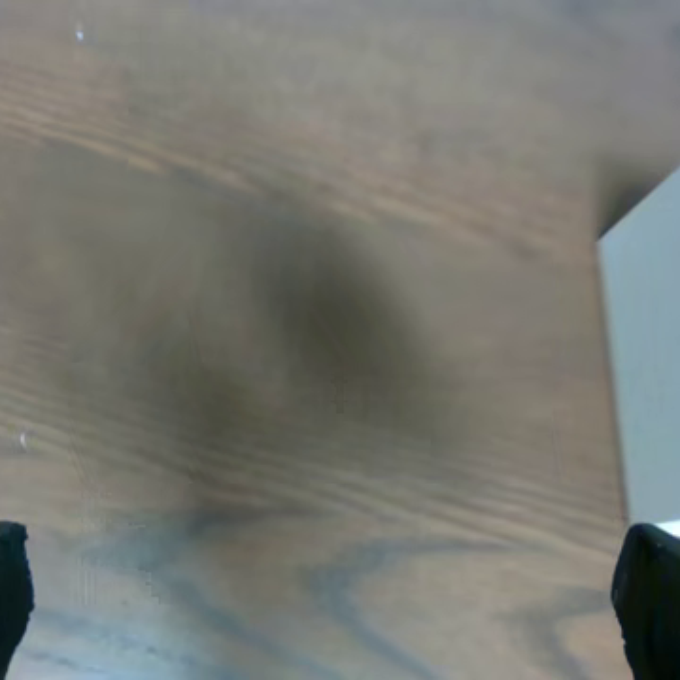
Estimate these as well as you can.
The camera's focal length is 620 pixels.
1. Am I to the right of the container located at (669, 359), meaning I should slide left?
No.
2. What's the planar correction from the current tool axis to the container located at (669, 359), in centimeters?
It's 18.1 centimeters to the right and 7.4 centimeters down in the gripper's frame.
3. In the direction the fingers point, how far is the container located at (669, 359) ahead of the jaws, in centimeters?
20.6 centimeters ahead.
